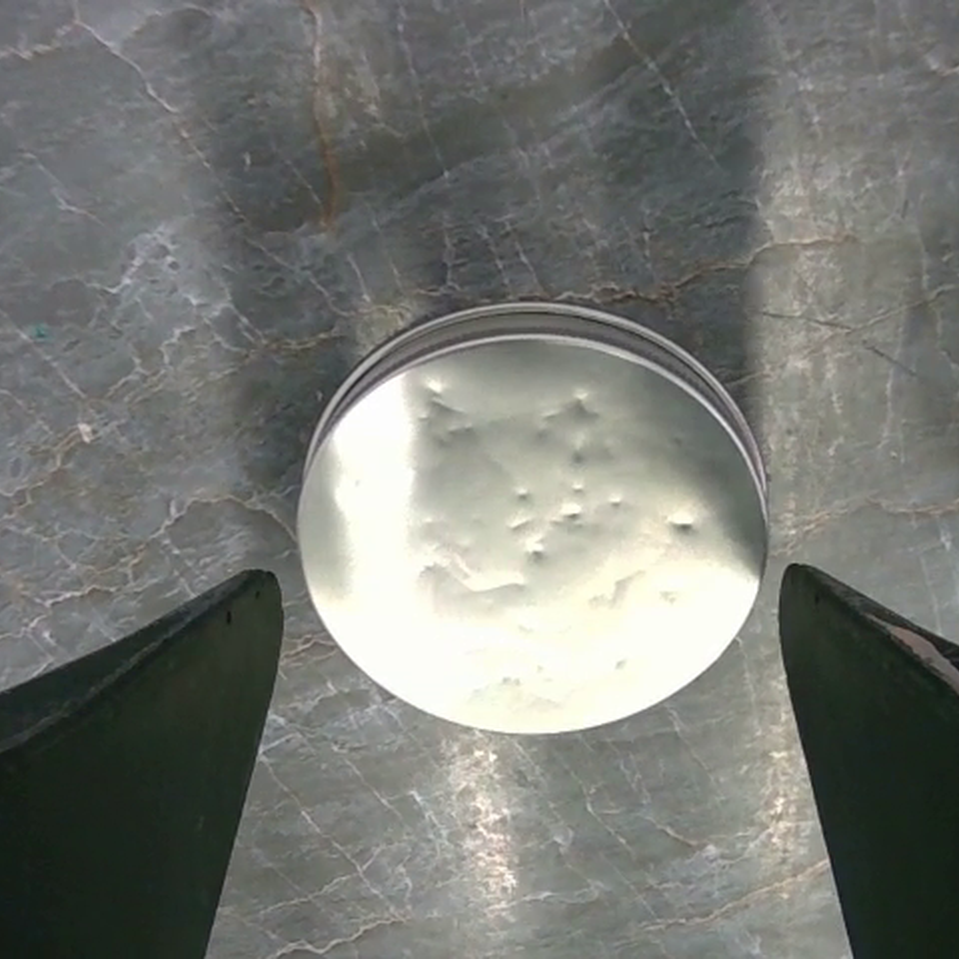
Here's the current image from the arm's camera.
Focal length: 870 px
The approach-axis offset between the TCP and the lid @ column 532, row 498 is 0.006 m.
